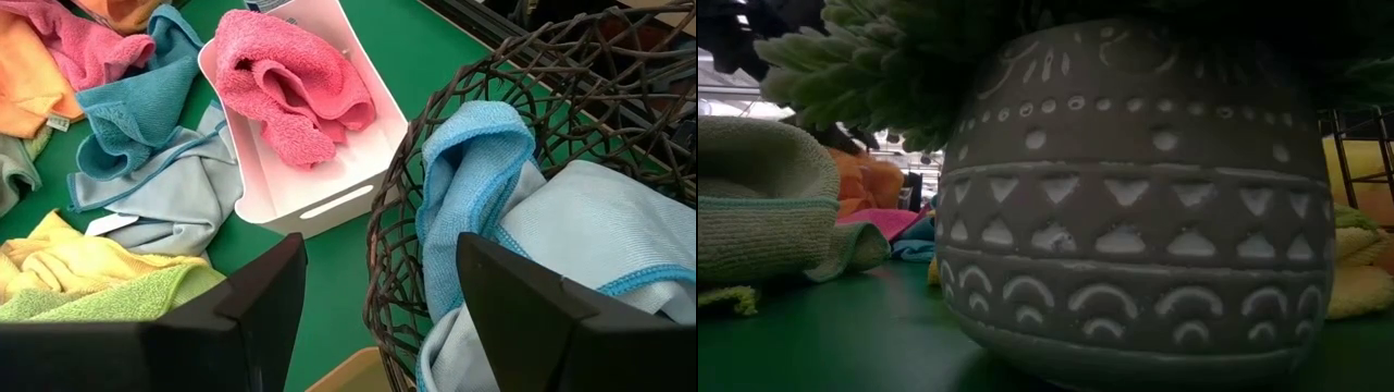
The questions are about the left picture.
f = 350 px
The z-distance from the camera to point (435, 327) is 17.9 cm.
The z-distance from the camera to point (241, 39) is 27.7 cm.
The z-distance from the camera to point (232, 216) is 34.5 cm.
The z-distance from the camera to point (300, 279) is 9.4 cm.
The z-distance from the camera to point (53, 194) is 40.1 cm.
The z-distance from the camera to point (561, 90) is 25.7 cm.
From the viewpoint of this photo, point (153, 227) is 33.7 cm away.
